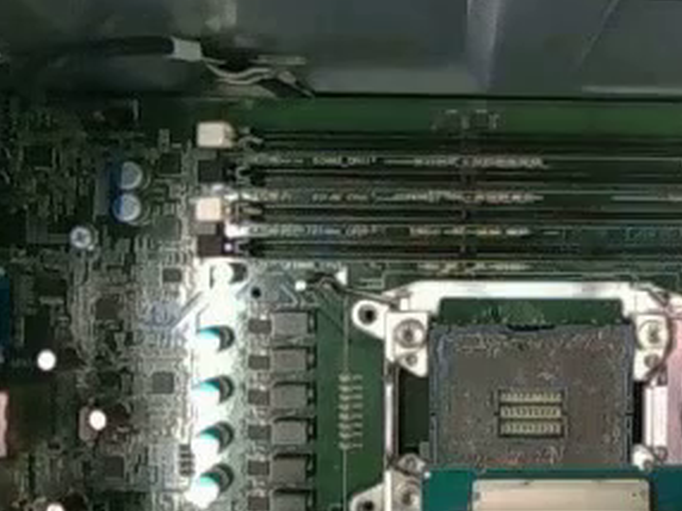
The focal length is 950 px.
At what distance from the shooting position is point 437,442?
0.272m

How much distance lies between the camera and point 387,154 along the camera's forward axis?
27.5 centimetres

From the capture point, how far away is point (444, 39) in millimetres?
208

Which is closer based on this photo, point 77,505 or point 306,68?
point 306,68

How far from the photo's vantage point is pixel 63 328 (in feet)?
0.948

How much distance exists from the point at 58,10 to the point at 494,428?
0.522 ft

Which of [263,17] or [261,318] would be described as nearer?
[263,17]

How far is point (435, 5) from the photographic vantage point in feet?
0.586

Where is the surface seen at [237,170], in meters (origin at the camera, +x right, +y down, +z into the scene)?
(-0.028, -0.023, 0.269)

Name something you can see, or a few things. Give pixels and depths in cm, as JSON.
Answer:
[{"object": "empty socket", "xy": [516, 411], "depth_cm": 26.9}]

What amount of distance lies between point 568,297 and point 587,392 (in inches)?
1.10

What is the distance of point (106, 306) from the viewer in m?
0.287

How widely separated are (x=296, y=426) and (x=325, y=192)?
6.7cm

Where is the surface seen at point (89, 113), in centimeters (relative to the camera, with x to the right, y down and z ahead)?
(-7.1, -4.1, 28.8)

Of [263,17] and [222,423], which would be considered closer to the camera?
[263,17]

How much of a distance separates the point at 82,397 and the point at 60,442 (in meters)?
0.014

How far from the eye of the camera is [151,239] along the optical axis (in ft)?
0.937

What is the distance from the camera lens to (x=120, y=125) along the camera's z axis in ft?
0.941
